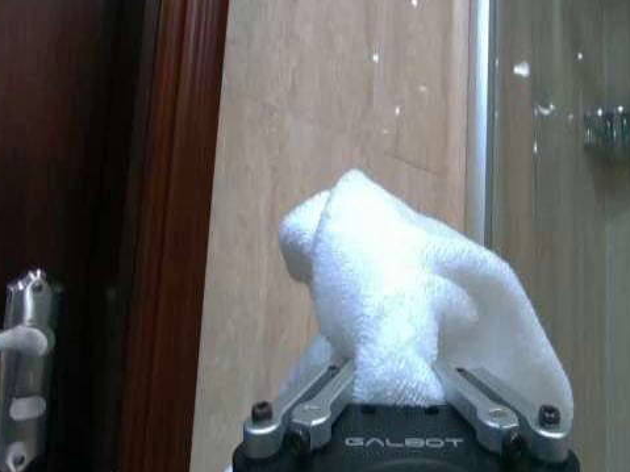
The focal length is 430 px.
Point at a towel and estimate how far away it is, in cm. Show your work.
Location: (408, 295)
Opposite edges: (420, 403), (433, 220)
Apparent size = √((433 - 420)² + (403 - 220)²) = 183 px
True size ≈ 7.2 cm
Distance from the camera = focal length · true size / apparent size = 430 · 7.2 / 183 = 16.9 cm
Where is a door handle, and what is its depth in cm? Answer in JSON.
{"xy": [25, 341], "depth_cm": 37.9}
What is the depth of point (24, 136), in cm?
41.1
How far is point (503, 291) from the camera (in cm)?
18.6
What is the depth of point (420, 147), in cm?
69.8
